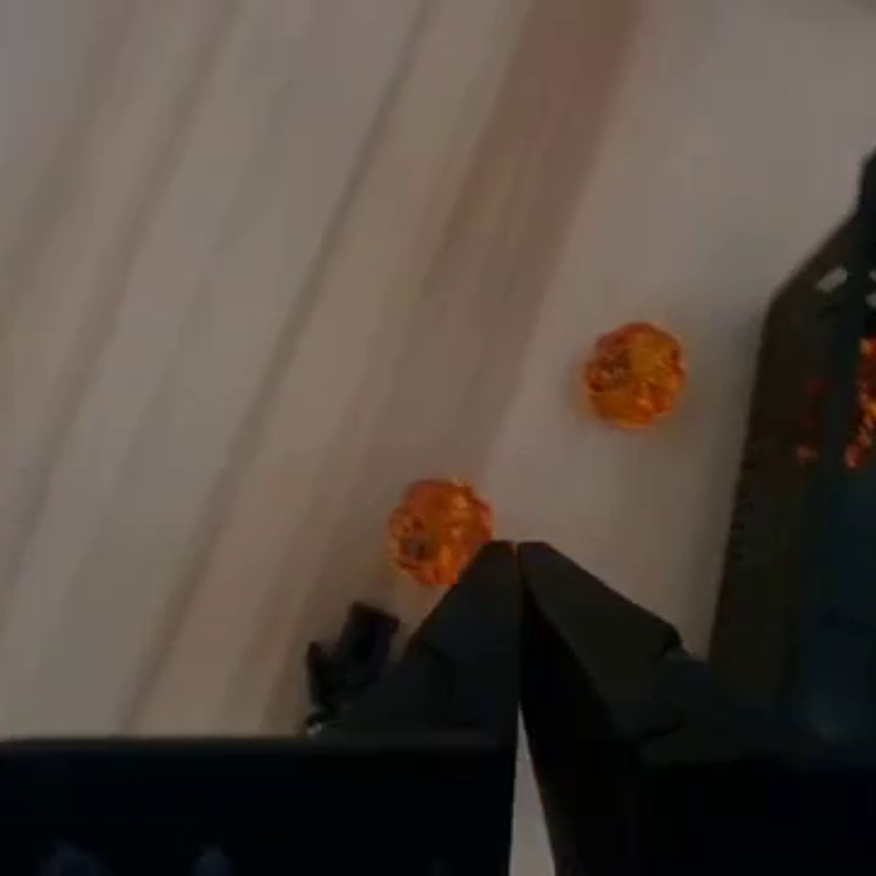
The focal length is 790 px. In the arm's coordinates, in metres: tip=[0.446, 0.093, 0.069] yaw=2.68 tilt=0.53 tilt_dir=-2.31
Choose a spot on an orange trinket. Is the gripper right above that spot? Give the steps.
Orange trinket: pixel (439, 529)
Where the gripper would land: (463, 580)
Offset right in the picture: about -0.007 m
Offset up in the picture: about 0.011 m
Picture right, in the arm's axes = (cos(yaw), sin(yaw)) = (cos(2.68), sin(2.68)) = (-0.895, 0.445)
Picture up, in the arm's axes = (-sin(yaw), cos(yaw)) = (-0.445, -0.895)
Move = offset right * picture right + offset up * picture up = -0.007 * (-0.895, 0.445) + 0.011 * (-0.445, -0.895) = (0.001, -0.013) m
Target = tip + move = (0.446, 0.093) + (0.001, -0.013) = (0.447, 0.080) m
Length of the move = sqrt(0.001^2 + (-0.013)^2) = 0.013 m
Lined up (within 0.02 m)? 0.013 < 0.02, so yes
